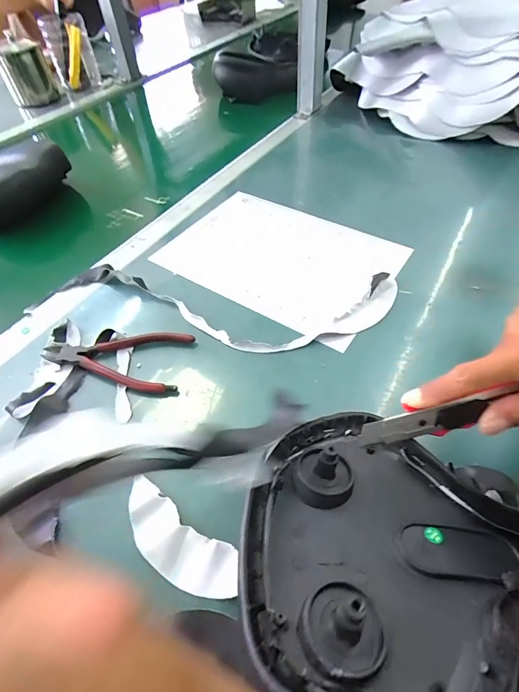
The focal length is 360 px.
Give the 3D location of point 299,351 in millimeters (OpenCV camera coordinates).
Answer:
(42, 5, 385)

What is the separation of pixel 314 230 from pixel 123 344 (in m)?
0.305

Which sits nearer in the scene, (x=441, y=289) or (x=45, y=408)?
(x=45, y=408)

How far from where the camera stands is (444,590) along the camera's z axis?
7.71 inches

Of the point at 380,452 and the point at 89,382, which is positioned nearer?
the point at 380,452

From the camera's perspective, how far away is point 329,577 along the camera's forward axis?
0.666 feet

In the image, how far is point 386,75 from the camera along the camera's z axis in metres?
0.736

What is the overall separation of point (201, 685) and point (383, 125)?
2.963 feet

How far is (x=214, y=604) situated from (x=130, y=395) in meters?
0.196

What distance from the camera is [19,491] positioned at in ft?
0.396

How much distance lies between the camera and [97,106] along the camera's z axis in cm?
103.0

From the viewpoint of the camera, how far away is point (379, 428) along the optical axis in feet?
0.864

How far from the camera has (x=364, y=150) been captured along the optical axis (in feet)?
2.562

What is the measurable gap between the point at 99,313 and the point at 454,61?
29.30 inches

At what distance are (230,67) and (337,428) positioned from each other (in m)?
0.928

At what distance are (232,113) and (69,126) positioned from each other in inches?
19.62

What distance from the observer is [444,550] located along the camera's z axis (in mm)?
216

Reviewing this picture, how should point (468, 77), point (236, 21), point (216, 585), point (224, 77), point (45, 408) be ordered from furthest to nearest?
point (236, 21)
point (224, 77)
point (468, 77)
point (45, 408)
point (216, 585)

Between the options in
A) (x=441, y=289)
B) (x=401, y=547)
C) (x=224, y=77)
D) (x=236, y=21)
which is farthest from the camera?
(x=236, y=21)

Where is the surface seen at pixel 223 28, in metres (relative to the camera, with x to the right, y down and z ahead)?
(-0.143, -1.268, 1.436)

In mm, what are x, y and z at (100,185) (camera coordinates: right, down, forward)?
(-543, -549, 1228)

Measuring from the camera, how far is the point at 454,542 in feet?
0.725
